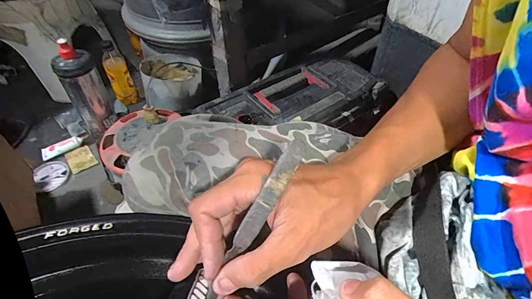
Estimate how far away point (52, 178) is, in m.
0.717
